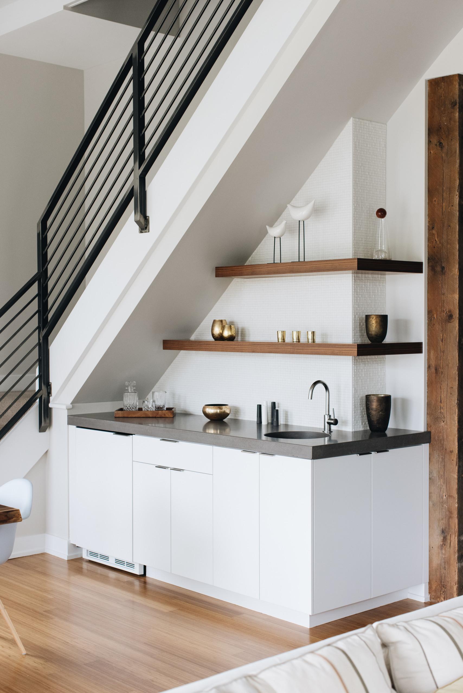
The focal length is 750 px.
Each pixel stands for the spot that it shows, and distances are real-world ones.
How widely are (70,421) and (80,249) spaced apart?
6.91ft

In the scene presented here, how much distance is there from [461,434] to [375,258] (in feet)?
3.27

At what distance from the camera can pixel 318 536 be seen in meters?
3.45

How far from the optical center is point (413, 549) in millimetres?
3846

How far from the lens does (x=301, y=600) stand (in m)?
3.47

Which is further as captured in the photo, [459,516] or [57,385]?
[57,385]

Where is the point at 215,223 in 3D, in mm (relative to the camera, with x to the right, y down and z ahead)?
(-82, -650, 3979)

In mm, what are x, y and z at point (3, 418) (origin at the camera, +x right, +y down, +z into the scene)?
(-1468, 463, 4848)

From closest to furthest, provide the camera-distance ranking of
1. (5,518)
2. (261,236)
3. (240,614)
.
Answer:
(5,518)
(240,614)
(261,236)

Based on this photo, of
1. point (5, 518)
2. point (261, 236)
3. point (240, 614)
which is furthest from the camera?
point (261, 236)

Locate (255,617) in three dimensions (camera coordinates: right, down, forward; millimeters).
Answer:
(116, 1316, 3658)

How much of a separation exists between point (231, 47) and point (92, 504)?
118 inches

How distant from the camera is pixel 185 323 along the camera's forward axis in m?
4.71

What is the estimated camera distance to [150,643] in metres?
3.33

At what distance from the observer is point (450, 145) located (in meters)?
3.79

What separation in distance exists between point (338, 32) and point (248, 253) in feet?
4.85

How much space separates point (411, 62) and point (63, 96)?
3.39m

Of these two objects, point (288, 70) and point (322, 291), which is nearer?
point (288, 70)

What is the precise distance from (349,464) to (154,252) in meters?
1.51

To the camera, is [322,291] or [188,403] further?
[188,403]

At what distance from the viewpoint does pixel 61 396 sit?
4.77 meters

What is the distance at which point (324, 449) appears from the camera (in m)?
3.44

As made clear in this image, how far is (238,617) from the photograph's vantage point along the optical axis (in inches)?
144
